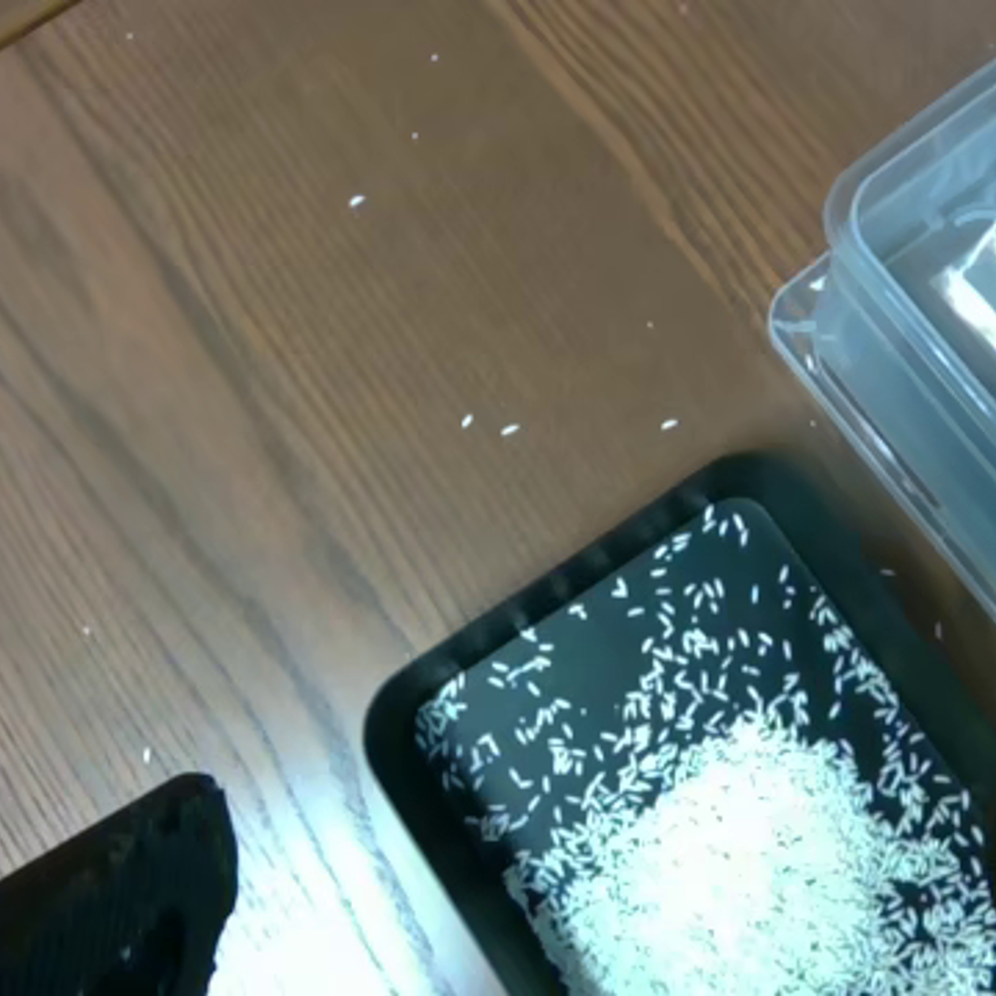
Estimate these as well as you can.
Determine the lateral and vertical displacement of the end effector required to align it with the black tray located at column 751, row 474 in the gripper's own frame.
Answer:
Right by 6.2 centimetres / down by 8.3 centimetres
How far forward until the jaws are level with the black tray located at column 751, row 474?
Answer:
26.9 centimetres
